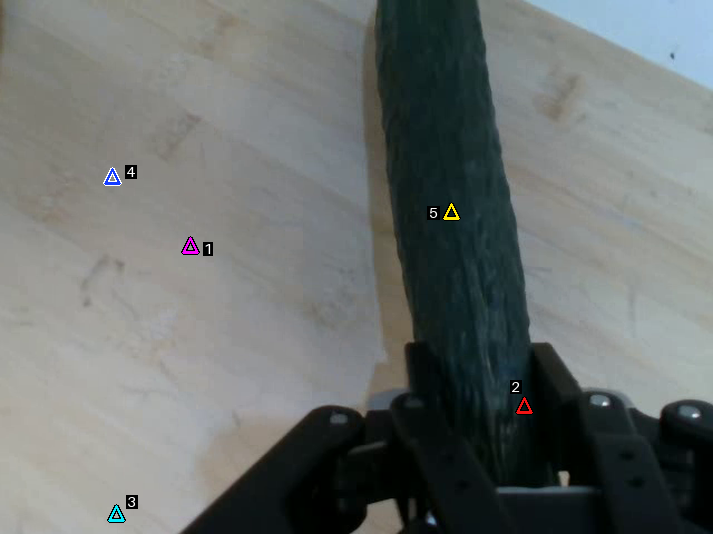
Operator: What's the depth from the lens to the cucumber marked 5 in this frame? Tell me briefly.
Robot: 17.5 centimetres from the camera.
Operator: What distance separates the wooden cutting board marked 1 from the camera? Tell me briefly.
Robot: Around 27.4 centimetres.
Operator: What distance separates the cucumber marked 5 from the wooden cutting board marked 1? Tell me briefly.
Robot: Estimated: 13.5 centimetres.
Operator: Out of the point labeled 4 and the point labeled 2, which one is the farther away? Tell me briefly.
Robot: Farther: the point labeled 4
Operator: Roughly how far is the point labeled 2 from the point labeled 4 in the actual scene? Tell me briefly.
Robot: I'd say 20.1 centimetres.
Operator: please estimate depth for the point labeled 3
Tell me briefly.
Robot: Its depth is about 24.8 centimetres.
